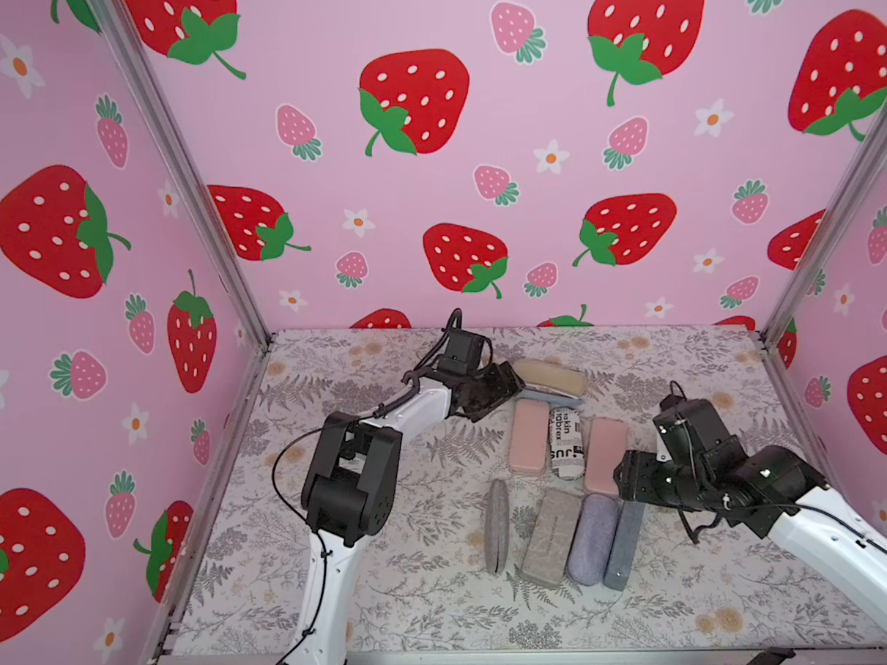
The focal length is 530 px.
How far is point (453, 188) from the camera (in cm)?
99.8
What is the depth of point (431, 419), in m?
0.76
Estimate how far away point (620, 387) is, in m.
1.15
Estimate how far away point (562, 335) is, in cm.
123.7
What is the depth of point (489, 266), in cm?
113.5
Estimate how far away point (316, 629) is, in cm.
63.6
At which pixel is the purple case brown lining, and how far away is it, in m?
(596, 529), 0.903 m
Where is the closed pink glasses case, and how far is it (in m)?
(529, 427), 1.062 m
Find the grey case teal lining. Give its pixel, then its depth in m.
(546, 549), 0.878 m
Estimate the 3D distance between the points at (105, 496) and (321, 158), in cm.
64.7
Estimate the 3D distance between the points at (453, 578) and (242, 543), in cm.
37.3
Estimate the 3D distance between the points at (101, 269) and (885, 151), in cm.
125.7
